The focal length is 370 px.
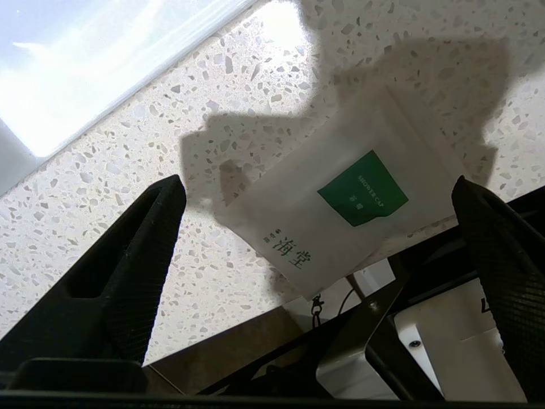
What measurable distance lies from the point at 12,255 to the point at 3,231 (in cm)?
1.5

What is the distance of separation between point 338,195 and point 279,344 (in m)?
0.279

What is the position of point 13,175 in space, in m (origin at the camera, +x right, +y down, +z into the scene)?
(-0.199, -0.023, 0.293)

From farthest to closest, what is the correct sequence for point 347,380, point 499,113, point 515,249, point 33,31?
point 347,380 → point 33,31 → point 499,113 → point 515,249

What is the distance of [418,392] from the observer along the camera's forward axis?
13.90 inches

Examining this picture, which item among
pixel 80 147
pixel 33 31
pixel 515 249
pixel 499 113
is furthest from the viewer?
pixel 33 31

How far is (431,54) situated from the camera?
0.466 feet

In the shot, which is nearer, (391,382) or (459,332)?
(459,332)

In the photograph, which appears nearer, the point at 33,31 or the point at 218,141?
the point at 218,141

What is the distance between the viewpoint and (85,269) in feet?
0.272

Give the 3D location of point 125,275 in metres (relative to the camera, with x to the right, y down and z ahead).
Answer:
(-0.032, 0.015, 0.082)

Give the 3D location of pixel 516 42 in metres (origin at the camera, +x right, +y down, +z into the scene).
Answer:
(0.093, -0.062, 0.137)

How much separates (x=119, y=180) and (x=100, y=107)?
5.57 inches

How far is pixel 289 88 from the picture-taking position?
15.5 centimetres

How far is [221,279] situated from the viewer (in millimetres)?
204

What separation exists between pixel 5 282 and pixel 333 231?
19.0cm

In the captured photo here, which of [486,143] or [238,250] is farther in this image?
[238,250]

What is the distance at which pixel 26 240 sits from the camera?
7.88 inches

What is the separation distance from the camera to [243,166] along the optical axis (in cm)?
17.2

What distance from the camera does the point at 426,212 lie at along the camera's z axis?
17.0cm

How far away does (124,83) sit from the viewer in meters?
0.280

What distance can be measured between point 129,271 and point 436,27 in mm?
137

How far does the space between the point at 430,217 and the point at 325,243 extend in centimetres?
5.1
